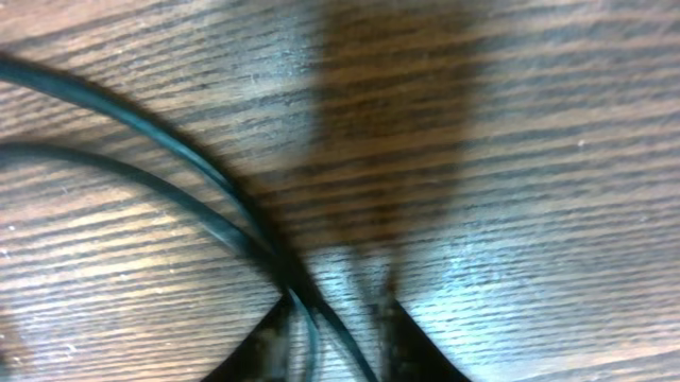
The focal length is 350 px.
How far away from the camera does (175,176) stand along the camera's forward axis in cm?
8.1

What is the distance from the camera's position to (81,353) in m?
0.110

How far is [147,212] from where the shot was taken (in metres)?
0.086

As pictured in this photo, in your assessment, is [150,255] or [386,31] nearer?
[386,31]

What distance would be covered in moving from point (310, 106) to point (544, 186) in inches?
2.15

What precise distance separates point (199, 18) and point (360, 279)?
70 mm

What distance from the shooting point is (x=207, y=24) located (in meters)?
0.066

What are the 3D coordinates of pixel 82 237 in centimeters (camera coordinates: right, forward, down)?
(-6.8, 9.0, 1.2)

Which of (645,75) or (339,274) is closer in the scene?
(645,75)

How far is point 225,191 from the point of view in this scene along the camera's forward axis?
0.082 m

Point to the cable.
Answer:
[202, 169]

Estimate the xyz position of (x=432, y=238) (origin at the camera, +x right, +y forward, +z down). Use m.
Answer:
(0.022, 0.084, 0.011)

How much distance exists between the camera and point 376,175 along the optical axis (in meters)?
0.078

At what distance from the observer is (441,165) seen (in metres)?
0.076

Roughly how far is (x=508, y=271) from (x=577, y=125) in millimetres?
38

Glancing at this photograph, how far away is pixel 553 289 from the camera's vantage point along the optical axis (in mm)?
89

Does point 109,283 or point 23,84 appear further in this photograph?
point 109,283

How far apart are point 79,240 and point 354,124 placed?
0.079 m
